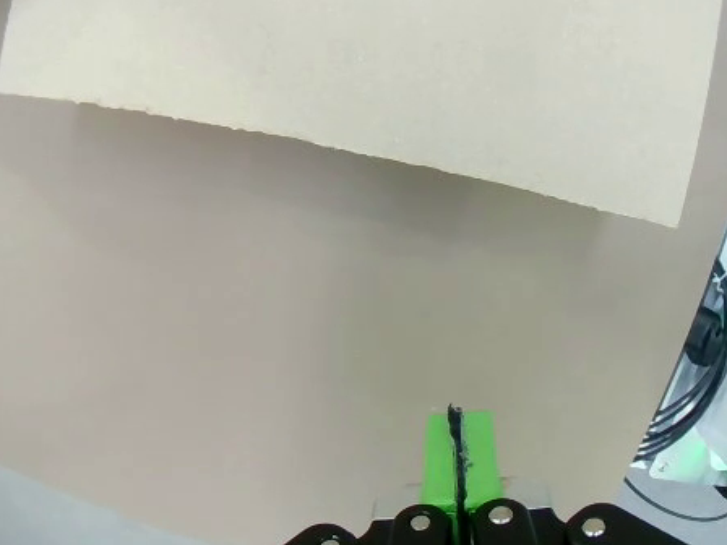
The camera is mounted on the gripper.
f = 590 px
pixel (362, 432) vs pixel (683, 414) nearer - pixel (362, 432)
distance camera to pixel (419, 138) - 24 cm
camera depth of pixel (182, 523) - 45 cm
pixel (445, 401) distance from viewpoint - 40 cm
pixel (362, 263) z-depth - 38 cm
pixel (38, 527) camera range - 158 cm
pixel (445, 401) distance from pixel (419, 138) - 22 cm
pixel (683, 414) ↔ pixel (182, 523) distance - 47 cm
